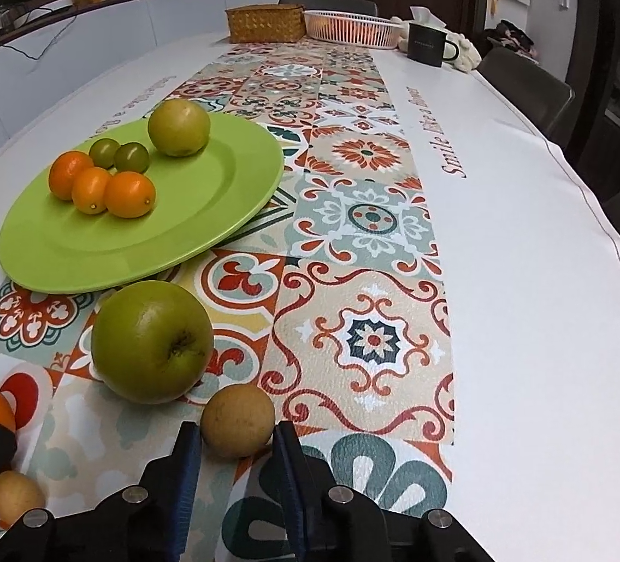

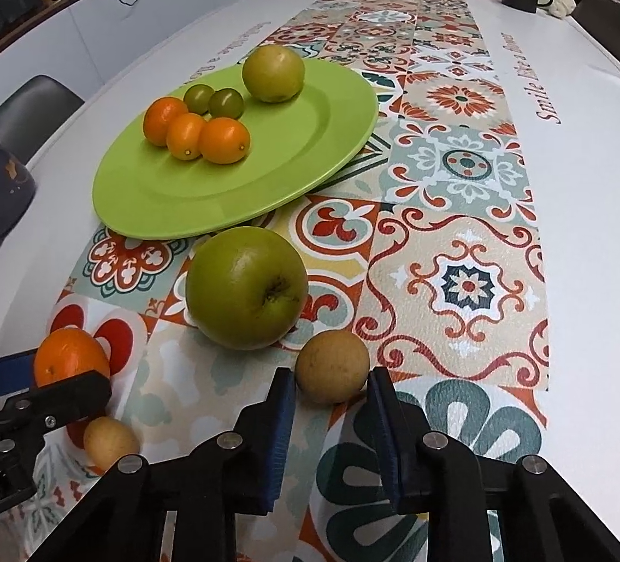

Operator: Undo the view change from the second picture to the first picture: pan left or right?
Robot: left
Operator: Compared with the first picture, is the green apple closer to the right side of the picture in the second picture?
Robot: yes
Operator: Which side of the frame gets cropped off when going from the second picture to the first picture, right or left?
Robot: left
